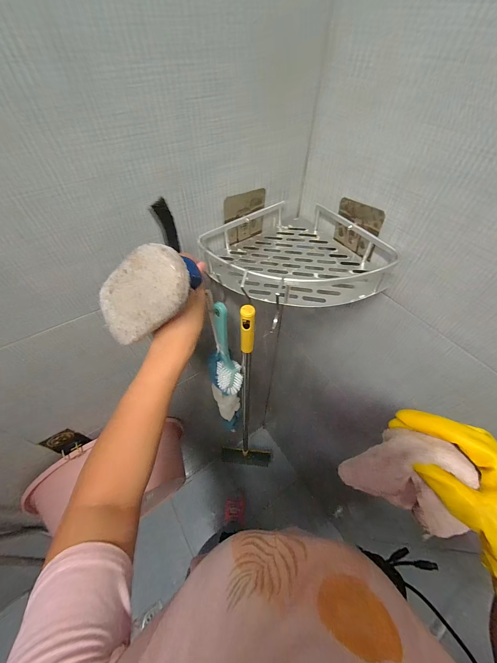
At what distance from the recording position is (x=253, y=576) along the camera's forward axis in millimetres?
233

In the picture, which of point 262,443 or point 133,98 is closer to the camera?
point 133,98

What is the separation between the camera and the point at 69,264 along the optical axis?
11.77 inches

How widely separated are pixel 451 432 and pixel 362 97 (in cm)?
37.7

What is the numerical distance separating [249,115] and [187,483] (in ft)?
4.564

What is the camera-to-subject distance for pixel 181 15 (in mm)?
214

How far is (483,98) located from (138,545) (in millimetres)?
1540

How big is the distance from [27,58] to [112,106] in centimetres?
5.9

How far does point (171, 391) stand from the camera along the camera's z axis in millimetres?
310

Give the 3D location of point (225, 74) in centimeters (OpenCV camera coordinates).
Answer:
(-2.4, -26.5, 26.0)

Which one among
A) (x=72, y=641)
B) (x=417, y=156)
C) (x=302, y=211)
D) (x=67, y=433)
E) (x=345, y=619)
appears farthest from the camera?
(x=67, y=433)

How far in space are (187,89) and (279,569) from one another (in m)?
0.487

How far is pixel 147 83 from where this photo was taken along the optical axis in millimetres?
230

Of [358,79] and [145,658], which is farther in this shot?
[358,79]

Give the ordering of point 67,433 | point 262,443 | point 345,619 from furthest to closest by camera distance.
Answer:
point 262,443 > point 67,433 > point 345,619

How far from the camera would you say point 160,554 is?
1.084 meters

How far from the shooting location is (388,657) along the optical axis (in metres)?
0.195

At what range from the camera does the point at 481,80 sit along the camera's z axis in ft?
0.695

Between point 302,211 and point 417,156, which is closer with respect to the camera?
point 417,156

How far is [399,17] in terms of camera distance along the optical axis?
23.6 cm

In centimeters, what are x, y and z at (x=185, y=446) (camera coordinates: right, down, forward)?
(-31.2, 57.3, 125.5)

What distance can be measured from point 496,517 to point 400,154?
36.3cm

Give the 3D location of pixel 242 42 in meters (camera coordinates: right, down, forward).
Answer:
(-0.006, -0.287, 0.251)
